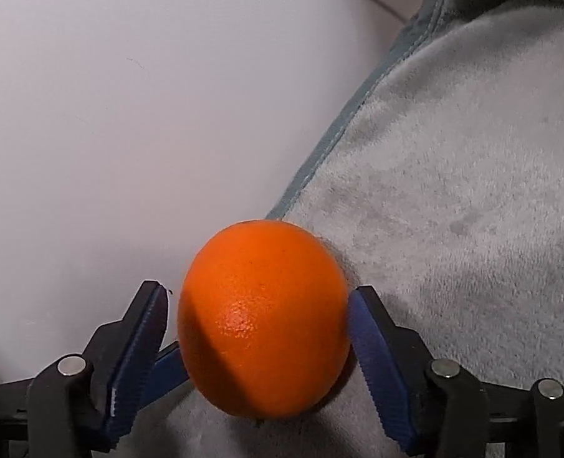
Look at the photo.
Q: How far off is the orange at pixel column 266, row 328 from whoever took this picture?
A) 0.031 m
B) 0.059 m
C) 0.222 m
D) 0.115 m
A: D
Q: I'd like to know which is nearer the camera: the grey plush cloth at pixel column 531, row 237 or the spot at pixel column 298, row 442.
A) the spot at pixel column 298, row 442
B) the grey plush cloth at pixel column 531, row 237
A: B
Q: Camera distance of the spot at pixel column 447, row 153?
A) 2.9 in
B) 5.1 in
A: B
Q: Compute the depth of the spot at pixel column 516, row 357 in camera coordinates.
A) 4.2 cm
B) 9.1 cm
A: B
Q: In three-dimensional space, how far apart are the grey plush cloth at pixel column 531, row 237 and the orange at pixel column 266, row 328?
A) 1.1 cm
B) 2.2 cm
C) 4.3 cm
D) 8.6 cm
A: D
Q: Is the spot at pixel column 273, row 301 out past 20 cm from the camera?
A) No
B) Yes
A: A
